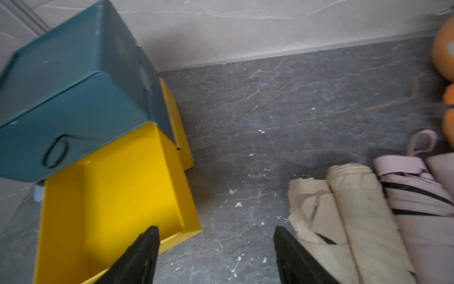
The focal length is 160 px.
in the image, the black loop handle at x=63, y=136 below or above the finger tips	Above
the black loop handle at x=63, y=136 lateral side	Left
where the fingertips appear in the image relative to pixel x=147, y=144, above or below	Below
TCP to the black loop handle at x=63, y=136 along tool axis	0.10 m
